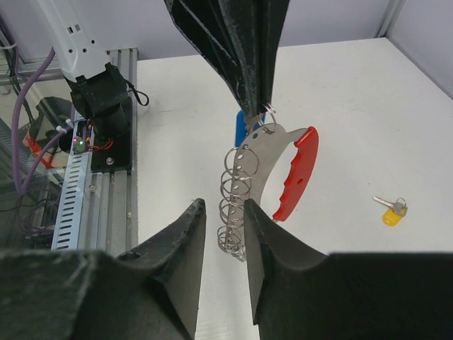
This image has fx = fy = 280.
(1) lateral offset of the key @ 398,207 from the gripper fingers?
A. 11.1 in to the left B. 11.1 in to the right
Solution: B.
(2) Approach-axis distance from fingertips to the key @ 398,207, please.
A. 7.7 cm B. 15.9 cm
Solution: B.
